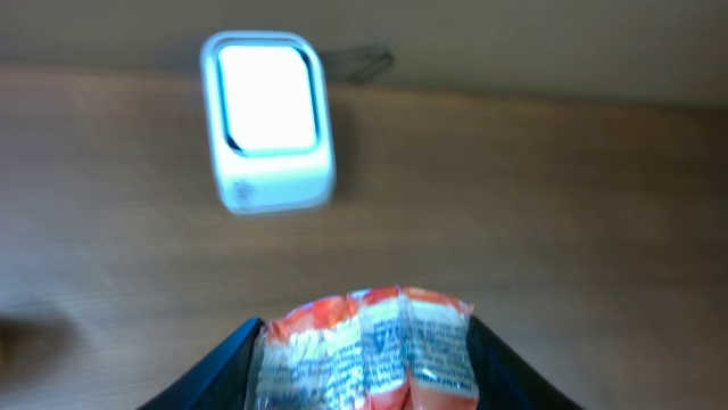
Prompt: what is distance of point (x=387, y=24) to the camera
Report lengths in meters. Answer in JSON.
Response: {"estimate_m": 0.350}

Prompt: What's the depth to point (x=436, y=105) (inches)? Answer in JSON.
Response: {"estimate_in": 16.6}

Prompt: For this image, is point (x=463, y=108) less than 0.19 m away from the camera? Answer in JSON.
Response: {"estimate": false}

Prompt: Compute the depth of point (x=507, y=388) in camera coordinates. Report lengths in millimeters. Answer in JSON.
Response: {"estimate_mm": 62}

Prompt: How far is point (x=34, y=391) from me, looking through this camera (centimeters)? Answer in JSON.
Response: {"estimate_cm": 24.3}

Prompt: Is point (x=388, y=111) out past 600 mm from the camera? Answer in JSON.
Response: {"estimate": false}

